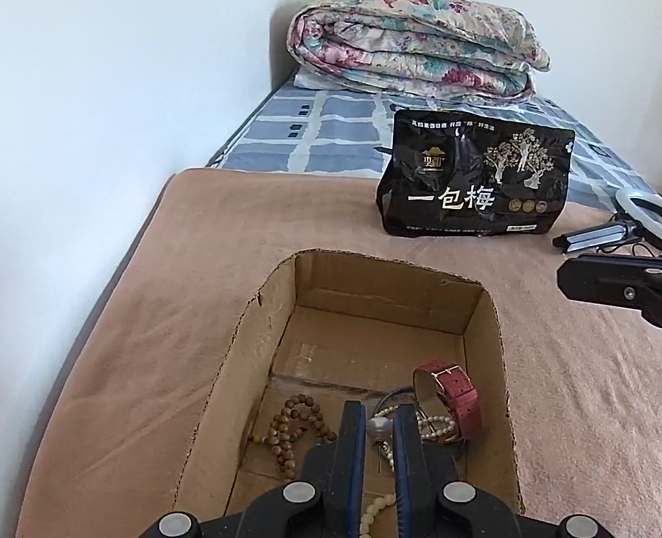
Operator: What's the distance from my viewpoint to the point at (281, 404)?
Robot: ~28.1 cm
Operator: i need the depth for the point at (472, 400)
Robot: ~22.6 cm
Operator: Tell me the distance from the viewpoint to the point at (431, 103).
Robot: ~101.0 cm
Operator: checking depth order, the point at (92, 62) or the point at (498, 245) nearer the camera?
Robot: the point at (92, 62)
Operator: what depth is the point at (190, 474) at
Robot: ~18.4 cm
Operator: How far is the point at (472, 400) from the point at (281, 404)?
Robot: ~13.7 cm
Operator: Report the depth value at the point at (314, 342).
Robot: ~32.3 cm
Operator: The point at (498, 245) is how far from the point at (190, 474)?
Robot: ~42.1 cm
